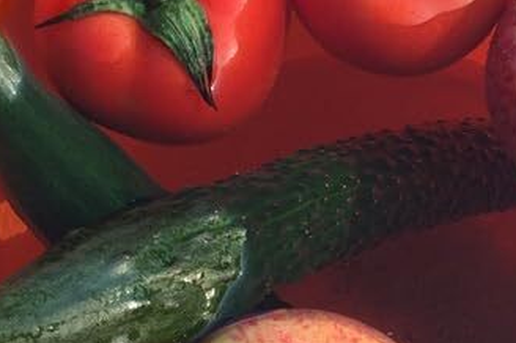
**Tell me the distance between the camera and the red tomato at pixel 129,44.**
Approximately 552 millimeters.

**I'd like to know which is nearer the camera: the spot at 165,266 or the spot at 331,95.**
The spot at 165,266.

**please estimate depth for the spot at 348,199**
Approximately 568 millimeters.

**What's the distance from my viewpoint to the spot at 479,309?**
Approximately 624 millimeters.

